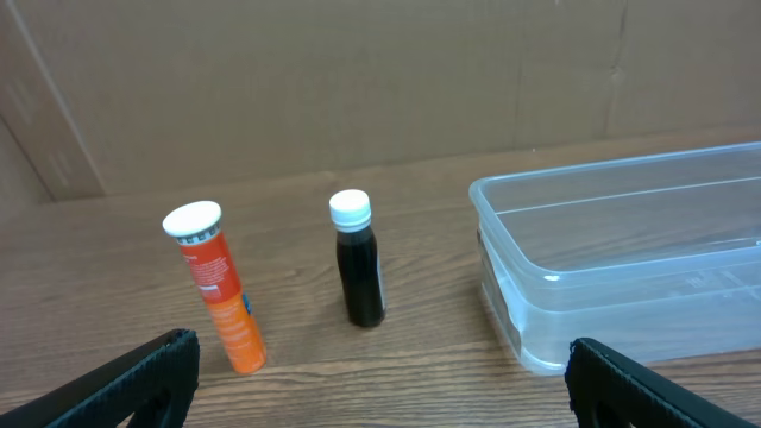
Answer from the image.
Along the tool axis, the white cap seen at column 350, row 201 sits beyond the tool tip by 18.5 cm.
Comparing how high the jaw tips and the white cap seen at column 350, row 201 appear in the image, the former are lower.
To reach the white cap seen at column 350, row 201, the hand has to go left.
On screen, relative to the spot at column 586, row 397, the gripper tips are higher.
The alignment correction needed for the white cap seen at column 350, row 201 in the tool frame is 2.3 cm to the left and 4.2 cm down.
